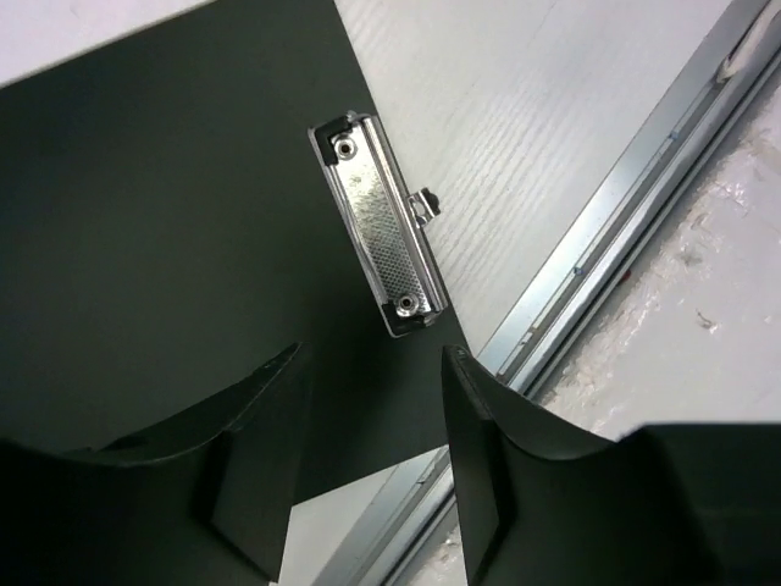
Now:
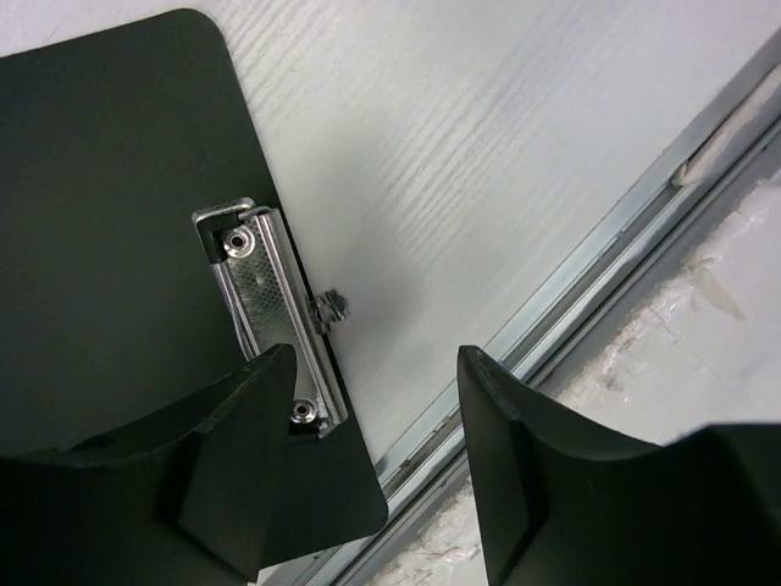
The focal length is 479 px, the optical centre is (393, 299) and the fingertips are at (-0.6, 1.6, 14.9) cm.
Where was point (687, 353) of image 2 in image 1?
[761, 224]
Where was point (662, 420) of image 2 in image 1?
[748, 297]
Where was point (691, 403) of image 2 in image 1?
[775, 276]
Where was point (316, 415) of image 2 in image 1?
[419, 307]
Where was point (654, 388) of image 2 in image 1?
[734, 262]
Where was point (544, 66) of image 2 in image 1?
out of view
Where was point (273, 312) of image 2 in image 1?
[377, 210]
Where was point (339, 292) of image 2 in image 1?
[431, 190]
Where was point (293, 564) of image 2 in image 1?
[411, 465]
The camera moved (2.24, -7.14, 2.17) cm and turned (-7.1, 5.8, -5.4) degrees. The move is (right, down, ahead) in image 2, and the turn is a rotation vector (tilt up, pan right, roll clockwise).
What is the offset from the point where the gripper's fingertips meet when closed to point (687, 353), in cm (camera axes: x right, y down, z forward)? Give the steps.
Same point in image 1: (761, 224)
Lens distortion: small
Without the rotation = (761, 224) rotated by (7.1, -5.8, 5.4) degrees = (704, 201)
Disparity in y = 201 - 353 = -152 px
Pixels from centre = 201 - 299 = -98 px
Depth = (focal length * move down - pixels from centre * move ahead) / disparity = (479 * (-7.14) - (-98) * 2.17) / (-152) = (-3420.06 - (-212.66)) / (-152) = -3207.4 / (-152) = 21.1 cm
Right of the camera ~ 13.1 cm
Down from the camera ~ 2.4 cm
From the fingertips = (right, down, depth) - fingertips = (13.1, 2.4, 21.1) - (-0.6, 1.6, 14.9) = (13.7, 0.8, 6.2) cm
Would closing now pinch that exact spot? no
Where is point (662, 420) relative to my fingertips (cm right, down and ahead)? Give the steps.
Same point in image 1: (748, 297)
Lens distortion: small
Without the rotation = (748, 297) rotated by (7.1, -5.8, 5.4) degrees = (681, 269)
Disparity in y = 269 - 420 = -151 px
Pixels from centre = 269 - 299 = -30 px
Depth = (focal length * move down - pixels from centre * move ahead) / disparity = (479 * (-7.14) - (-30) * 2.17) / (-151) = (-3420.06 - (-65.1)) / (-151) = -3354.96 / (-151) = 22.2 cm
Right of the camera ~ 12.6 cm
Down from the camera ~ 5.7 cm
From the fingertips = (right, down, depth) - fingertips = (12.6, 5.7, 22.2) - (-0.6, 1.6, 14.9) = (13.2, 4.1, 7.3) cm
Would closing now pinch that exact spot? no
